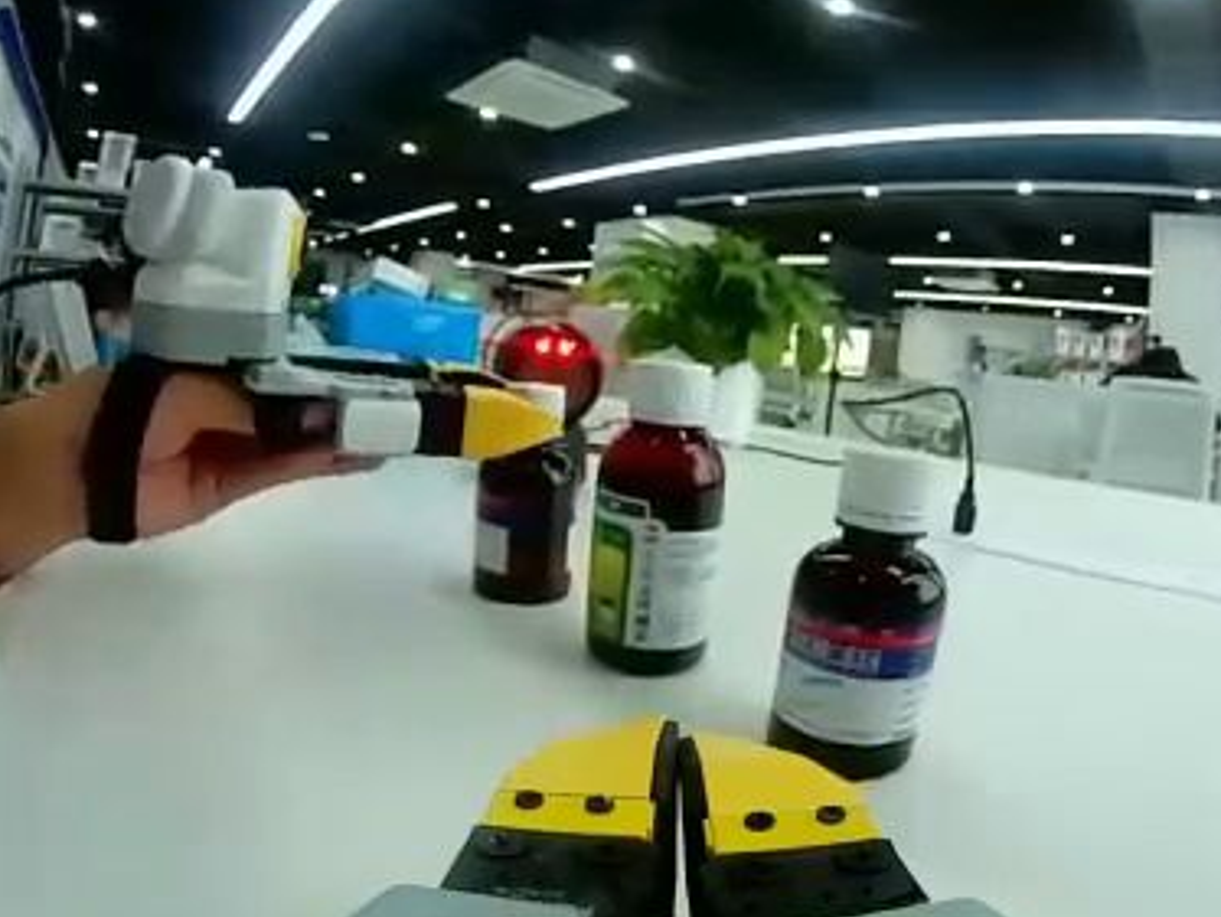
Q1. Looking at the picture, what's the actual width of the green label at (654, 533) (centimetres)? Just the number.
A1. 4.5

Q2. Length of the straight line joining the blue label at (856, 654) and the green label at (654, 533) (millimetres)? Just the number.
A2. 88

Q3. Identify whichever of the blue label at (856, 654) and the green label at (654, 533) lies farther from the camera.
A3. green label

